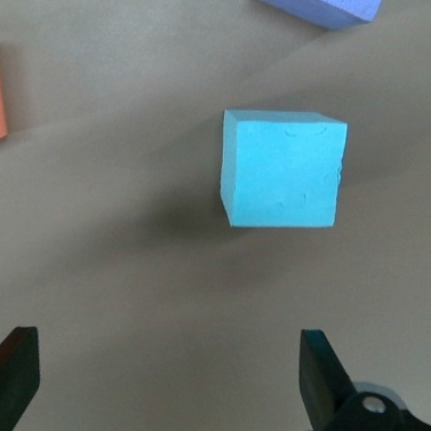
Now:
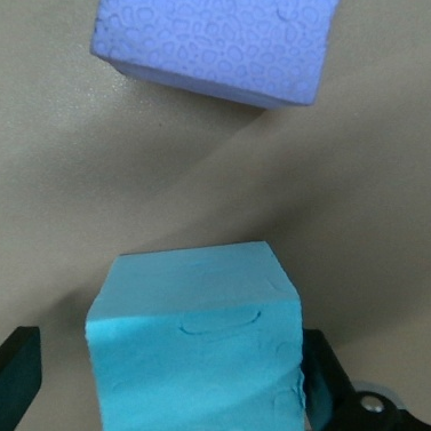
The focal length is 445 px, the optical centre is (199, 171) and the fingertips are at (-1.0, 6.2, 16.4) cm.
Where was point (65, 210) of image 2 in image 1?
[196, 76]
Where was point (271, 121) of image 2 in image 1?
[329, 38]
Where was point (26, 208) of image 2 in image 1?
[172, 71]
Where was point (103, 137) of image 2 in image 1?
[227, 34]
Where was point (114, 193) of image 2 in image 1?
[229, 69]
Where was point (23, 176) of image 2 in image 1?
[173, 51]
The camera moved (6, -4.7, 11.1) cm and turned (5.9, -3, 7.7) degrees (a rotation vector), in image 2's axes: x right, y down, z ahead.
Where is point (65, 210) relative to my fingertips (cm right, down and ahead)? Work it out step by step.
Match in image 1: (196, 76)
Lens distortion: small
Without the rotation = (196, 76) rotated by (-5.9, 3, -7.7) degrees = (210, 123)
Parallax in x = 210 - 65 = 145 px
Pixels from centre = 210 - 199 = 11 px
Depth = (focal length * move right - pixels from centre * move ahead) / parallax = (445 * 6 - 11 * 11.1) / 145 = (2670 - 122.1) / 145 = 2547.9 / 145 = 17.6 cm
Right of the camera = (x - centre x) * depth / focal length = (65 - 199) * 17.6 / 445 = -5.3 cm
Down from the camera = (y - centre y) * depth / focal length = (210 - 171) * 17.6 / 445 = 1.5 cm
From the fingertips = (right, down, depth) - fingertips = (-5.3, 1.5, 17.6) - (-1.0, 6.2, 16.4) = (-4.3, -4.7, 1.2) cm
Between the fingers? no
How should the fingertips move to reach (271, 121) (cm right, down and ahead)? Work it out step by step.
Match in image 1: (329, 38)
Lens distortion: small
Without the rotation = (329, 38) rotated by (-5.9, 3, -7.7) degrees = (335, 67)
Parallax in x = 335 - 271 = 64 px
Pixels from centre = 335 - 199 = 136 px
Depth = (focal length * move right - pixels from centre * move ahead) / parallax = (445 * 6 - 136 * 11.1) / 64 = (2670 - 1509.6) / 64 = 1160.4 / 64 = 18.1 cm
Right of the camera = (x - centre x) * depth / focal length = (271 - 199) * 18.1 / 445 = 2.9 cm
Down from the camera = (y - centre y) * depth / focal length = (121 - 171) * 18.1 / 445 = -2.0 cm
From the fingertips = (right, down, depth) - fingertips = (2.9, -2.0, 18.1) - (-1.0, 6.2, 16.4) = (3.9, -8.2, 1.7) cm
Between the fingers? no
